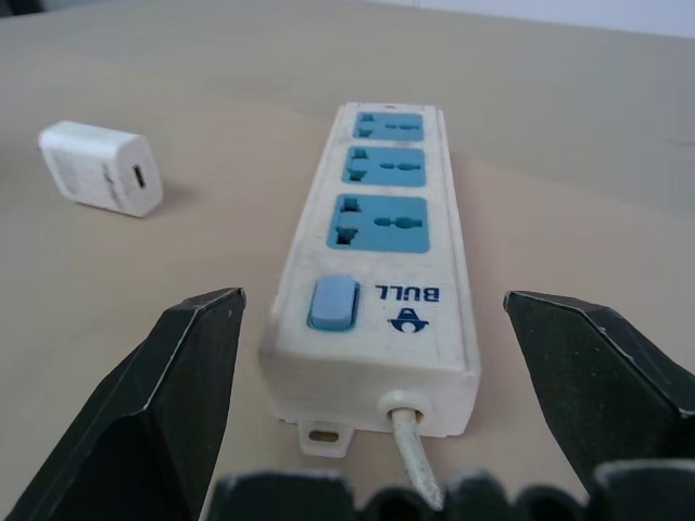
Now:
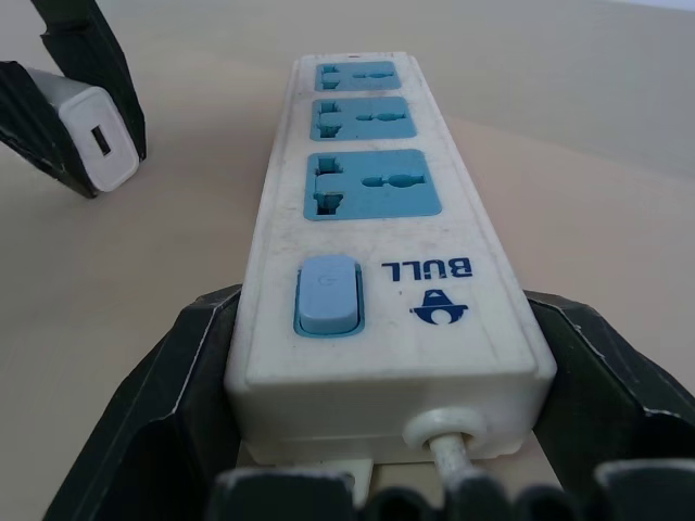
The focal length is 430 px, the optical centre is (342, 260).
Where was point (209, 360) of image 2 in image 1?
on the gripper
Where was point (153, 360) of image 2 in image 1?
on the gripper
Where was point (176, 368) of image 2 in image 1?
on the gripper
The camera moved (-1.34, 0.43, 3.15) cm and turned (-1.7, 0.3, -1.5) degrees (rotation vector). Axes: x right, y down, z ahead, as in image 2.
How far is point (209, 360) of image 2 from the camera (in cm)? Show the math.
Match in image 1: it moves with the camera, so can't triangulate
Estimated depth ≈ 6.7 cm
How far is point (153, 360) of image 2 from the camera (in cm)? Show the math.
Match in image 1: it moves with the camera, so can't triangulate
Estimated depth ≈ 6.5 cm
